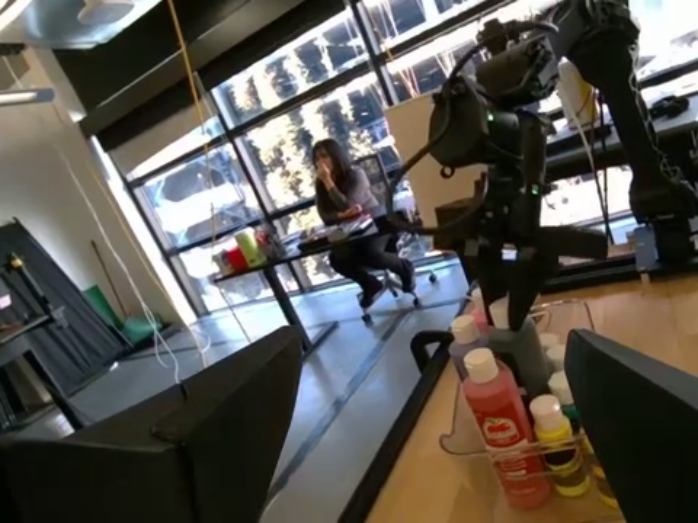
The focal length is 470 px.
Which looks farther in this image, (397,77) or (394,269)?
(397,77)

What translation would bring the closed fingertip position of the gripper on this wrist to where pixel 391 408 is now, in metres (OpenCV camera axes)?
(0.192, 0.698, 2.166)

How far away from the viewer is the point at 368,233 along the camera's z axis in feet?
7.697

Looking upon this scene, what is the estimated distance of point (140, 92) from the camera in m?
4.154

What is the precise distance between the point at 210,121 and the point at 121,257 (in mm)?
1750

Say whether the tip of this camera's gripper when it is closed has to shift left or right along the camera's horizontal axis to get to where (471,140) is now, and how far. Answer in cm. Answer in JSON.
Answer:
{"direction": "right", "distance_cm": 8.6}

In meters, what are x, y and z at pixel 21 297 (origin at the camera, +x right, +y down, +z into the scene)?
(-1.906, 0.209, 2.893)

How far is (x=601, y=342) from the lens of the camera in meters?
0.091

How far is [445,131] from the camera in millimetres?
418

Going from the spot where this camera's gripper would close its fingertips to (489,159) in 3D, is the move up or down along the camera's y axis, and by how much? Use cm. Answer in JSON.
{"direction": "up", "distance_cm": 11.2}

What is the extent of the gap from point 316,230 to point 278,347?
8.696ft

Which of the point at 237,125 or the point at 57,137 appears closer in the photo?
the point at 237,125

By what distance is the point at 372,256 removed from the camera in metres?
2.857

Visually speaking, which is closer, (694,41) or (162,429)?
(162,429)

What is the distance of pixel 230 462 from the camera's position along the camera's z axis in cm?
7.4

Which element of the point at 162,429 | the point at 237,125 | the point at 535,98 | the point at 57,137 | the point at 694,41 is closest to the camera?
the point at 162,429

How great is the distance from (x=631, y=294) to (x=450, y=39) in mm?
2982

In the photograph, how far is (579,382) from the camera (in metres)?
0.095

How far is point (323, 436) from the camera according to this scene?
2.299m

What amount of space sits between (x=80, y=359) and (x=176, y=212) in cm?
160.7

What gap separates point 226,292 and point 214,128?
1.544 metres

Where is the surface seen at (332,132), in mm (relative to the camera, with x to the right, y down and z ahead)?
(-127, -1037, 3831)

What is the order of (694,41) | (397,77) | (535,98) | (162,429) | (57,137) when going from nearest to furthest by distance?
(162,429), (535,98), (694,41), (397,77), (57,137)

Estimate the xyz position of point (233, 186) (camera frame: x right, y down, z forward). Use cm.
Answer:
(-104.2, -68.2, 439.8)

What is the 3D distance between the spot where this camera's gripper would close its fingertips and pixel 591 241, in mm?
340

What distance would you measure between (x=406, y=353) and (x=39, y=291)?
212.3 cm

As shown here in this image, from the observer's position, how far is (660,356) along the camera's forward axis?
0.564 metres
